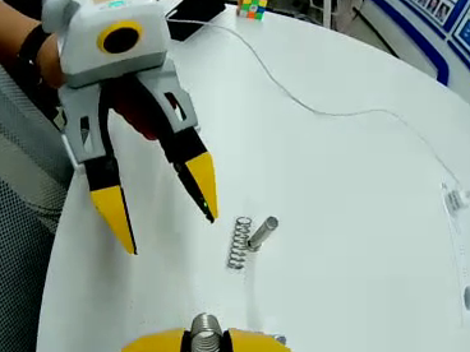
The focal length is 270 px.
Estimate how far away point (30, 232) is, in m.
0.246
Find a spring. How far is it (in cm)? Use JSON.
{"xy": [238, 246], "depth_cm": 25.9}
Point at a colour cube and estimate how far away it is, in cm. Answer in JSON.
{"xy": [252, 3], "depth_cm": 47.4}
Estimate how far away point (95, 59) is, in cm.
14.1
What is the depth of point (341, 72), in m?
0.449
